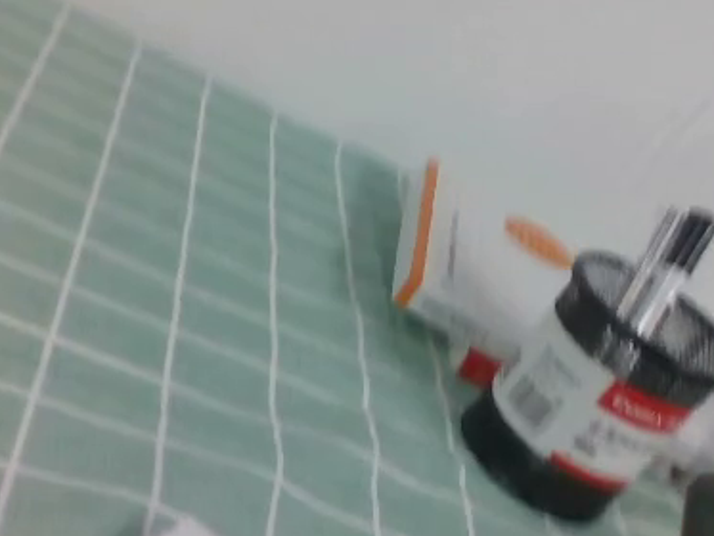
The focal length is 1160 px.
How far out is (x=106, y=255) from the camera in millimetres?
524

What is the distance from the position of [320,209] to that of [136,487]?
0.321m

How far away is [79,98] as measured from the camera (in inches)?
25.42

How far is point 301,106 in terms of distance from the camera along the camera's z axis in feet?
2.594

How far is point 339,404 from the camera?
52.3 cm

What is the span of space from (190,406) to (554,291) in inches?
11.59

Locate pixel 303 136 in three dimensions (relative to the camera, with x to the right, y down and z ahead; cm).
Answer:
(-3.6, -8.9, 78.5)

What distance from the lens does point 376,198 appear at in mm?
762

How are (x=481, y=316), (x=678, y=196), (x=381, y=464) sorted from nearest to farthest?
(x=381, y=464)
(x=481, y=316)
(x=678, y=196)

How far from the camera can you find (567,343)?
1.704 feet

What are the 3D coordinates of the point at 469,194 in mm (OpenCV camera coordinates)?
(74, -48, 759)

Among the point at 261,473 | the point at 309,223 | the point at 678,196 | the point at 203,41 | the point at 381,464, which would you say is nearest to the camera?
the point at 261,473

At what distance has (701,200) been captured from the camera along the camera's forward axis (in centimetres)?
83.3

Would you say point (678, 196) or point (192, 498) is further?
point (678, 196)

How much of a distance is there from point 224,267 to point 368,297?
0.306 ft

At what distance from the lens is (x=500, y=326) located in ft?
1.987

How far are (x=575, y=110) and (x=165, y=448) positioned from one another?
1.516ft

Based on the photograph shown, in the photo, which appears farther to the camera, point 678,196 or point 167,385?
point 678,196

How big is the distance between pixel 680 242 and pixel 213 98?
1.129 feet

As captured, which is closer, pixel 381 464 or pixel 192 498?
pixel 192 498

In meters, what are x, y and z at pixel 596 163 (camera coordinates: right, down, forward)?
(0.166, -0.072, 0.817)

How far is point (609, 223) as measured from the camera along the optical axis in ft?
2.753
